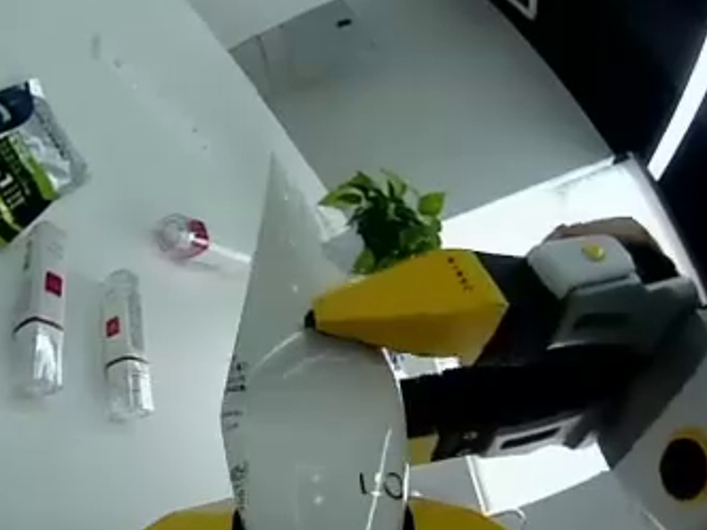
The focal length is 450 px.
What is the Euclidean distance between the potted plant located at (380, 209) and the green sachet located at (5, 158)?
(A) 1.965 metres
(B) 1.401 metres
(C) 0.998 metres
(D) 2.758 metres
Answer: C
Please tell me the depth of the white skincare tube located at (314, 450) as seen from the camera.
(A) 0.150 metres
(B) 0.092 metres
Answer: B
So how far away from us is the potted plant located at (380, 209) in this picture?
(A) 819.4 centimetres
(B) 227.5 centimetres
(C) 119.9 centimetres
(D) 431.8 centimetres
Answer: C
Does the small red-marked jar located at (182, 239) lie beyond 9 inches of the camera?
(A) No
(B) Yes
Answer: B
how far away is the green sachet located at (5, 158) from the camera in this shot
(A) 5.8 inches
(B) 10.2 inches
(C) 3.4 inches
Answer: B
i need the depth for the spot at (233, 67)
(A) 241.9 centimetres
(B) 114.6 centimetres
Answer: B
